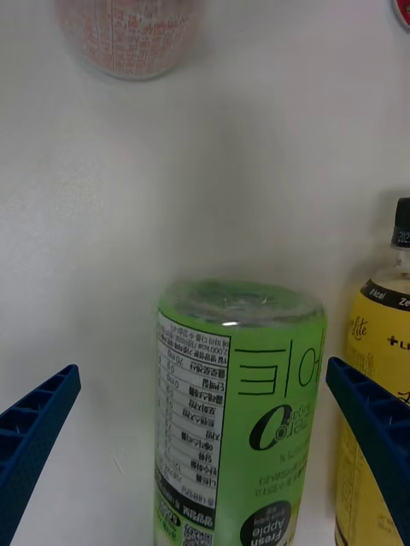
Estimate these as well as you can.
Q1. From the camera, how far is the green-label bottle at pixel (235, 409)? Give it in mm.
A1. The depth is 104 mm.

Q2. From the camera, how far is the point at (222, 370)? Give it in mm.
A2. The depth is 102 mm.

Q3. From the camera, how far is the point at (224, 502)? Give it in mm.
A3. The depth is 112 mm.

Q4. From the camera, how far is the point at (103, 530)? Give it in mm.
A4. The depth is 176 mm.

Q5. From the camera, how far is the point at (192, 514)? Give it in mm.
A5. The depth is 117 mm.

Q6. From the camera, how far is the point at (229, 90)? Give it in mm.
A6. The depth is 141 mm.

